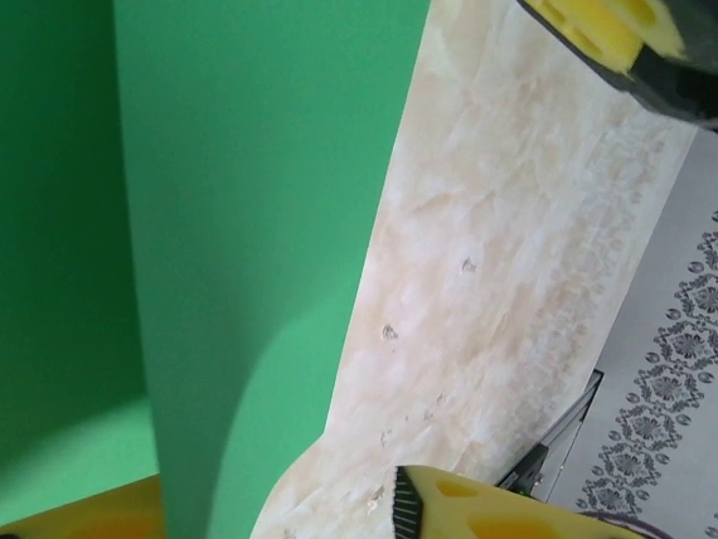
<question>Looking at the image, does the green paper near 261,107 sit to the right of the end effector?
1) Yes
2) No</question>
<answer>2) No</answer>
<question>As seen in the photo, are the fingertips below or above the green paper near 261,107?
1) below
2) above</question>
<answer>1) below</answer>
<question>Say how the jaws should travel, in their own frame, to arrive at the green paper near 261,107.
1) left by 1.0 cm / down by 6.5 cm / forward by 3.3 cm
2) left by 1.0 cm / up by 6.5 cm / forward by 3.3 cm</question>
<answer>2) left by 1.0 cm / up by 6.5 cm / forward by 3.3 cm</answer>
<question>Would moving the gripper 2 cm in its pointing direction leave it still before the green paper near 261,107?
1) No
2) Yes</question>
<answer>2) Yes</answer>
